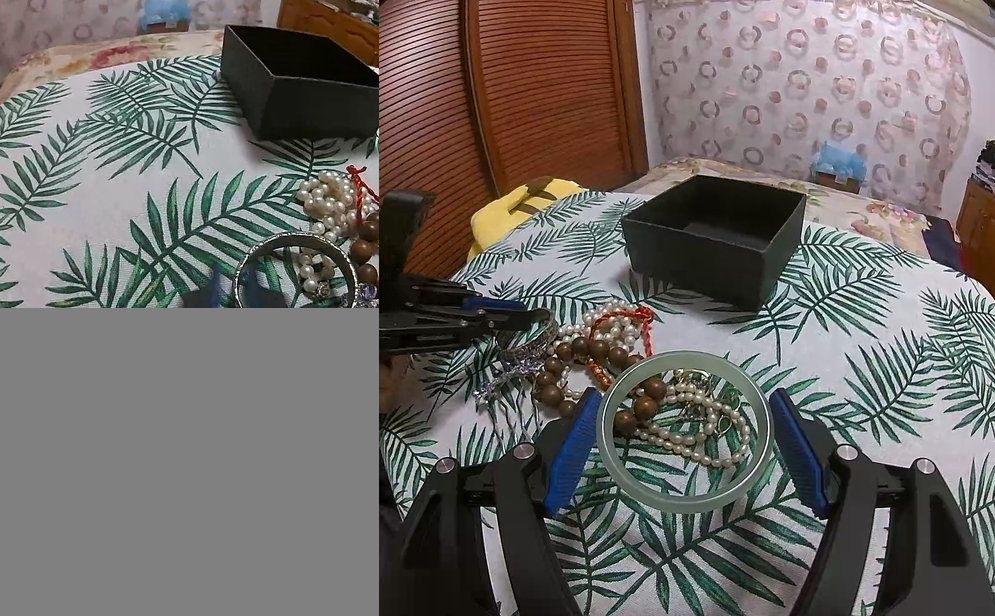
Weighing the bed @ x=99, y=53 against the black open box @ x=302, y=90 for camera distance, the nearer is the black open box.
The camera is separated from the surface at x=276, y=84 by 159 mm.
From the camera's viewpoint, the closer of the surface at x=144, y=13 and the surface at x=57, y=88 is the surface at x=57, y=88.
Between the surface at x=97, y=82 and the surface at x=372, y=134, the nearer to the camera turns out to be the surface at x=372, y=134.
